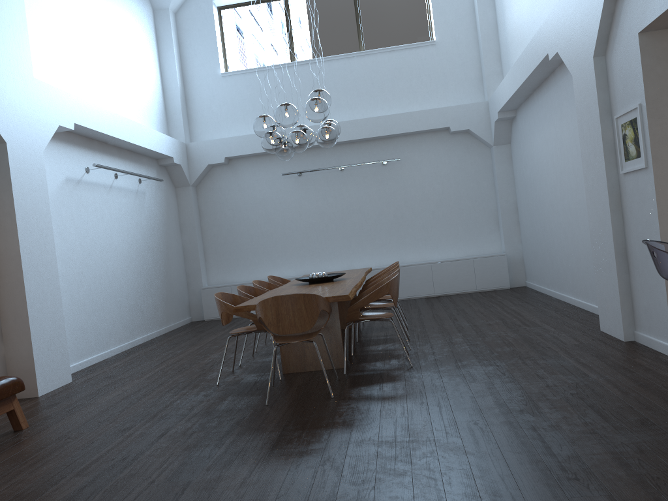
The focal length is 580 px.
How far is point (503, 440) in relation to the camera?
3169mm

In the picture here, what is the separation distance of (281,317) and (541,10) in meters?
5.66

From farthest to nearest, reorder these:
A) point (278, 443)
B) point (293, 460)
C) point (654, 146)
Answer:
point (654, 146) → point (278, 443) → point (293, 460)

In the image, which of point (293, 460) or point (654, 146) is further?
point (654, 146)

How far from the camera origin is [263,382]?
206 inches

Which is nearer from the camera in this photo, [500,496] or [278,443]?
[500,496]

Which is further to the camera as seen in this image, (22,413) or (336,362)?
(336,362)

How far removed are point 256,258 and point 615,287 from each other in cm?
713

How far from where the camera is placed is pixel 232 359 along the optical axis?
657 cm

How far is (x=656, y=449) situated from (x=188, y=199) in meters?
9.36

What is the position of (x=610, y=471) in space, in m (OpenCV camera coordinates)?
(1.26, 1.01, 2.65)

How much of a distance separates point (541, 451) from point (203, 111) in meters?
9.64

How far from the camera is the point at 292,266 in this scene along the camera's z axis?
11030 mm

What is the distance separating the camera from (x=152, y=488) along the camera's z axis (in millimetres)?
3082

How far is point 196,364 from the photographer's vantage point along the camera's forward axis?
21.4ft

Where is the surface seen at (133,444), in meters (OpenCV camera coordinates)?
(-1.34, 1.30, 3.87)

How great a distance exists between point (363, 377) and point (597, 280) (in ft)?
8.43

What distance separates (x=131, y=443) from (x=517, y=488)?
2.55 metres

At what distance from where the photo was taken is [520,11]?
852 centimetres

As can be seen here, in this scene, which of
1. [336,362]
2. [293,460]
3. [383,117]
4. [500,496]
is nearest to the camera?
[500,496]

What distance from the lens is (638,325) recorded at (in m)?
5.07

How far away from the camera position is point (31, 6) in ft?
22.8

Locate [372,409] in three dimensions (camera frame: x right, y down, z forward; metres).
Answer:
(0.27, 1.11, 4.01)
